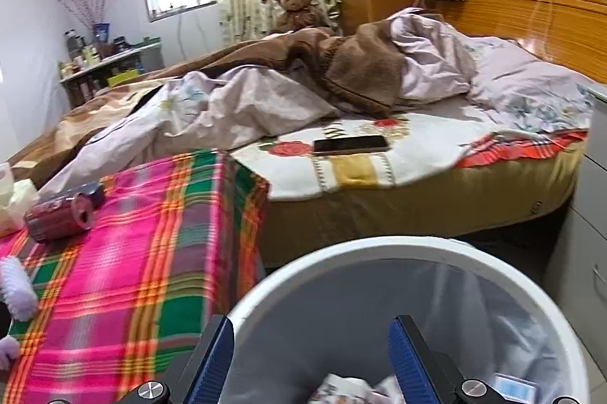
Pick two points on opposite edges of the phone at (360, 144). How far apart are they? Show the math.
Actual size: about 15.8 cm
Opposite edges: (313, 148), (387, 142)
Size in pixels = sqrt((387 - 313)^2 + (148 - 142)^2) = 74 px
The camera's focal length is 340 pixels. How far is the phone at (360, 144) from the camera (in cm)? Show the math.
Depth = focal length * actual size / size in pixels = 340 * 15.8 / 74 = 72.6 cm
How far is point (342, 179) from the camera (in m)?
0.608
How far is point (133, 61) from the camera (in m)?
1.995
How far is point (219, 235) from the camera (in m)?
0.329
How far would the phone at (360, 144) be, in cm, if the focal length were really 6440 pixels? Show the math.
Depth = focal length * actual size / size in pixels = 6440 * 15.8 / 74 = 1375.0 cm
